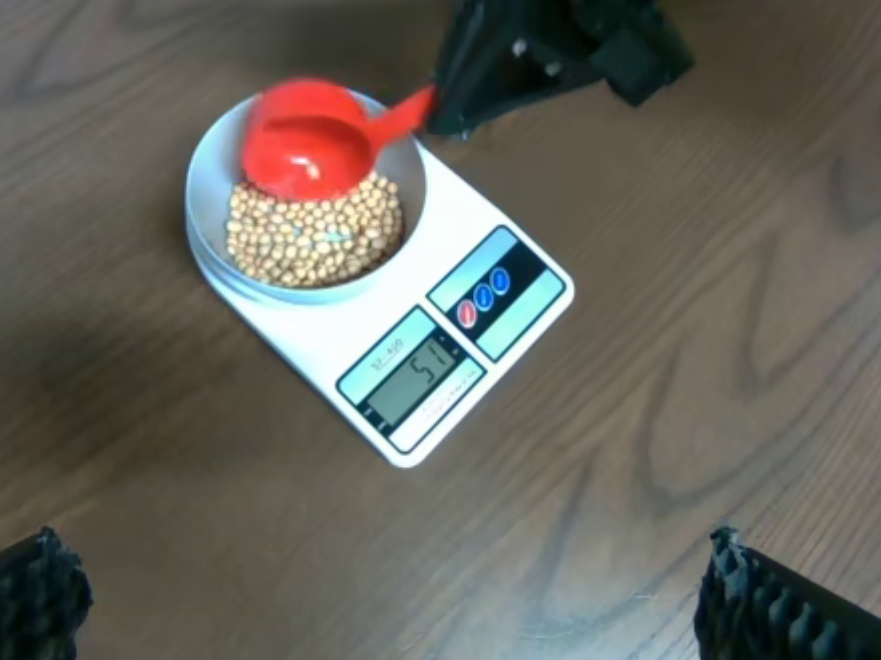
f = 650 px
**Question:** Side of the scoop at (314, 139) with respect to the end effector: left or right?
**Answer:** left

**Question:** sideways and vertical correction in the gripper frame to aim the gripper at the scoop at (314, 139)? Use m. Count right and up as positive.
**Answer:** (-0.039, 0.026)

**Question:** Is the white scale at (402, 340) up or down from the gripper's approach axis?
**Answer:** down

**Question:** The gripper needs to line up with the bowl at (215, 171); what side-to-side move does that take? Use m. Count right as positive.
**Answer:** -0.096

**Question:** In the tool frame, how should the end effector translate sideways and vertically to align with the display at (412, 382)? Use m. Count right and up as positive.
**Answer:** (0.008, -0.101)

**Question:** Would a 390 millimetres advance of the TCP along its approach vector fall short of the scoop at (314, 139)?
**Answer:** No

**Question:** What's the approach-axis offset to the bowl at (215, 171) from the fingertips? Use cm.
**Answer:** 27.8

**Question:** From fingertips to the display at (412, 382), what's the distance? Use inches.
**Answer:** 10.4

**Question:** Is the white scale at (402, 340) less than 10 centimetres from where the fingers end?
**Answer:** No

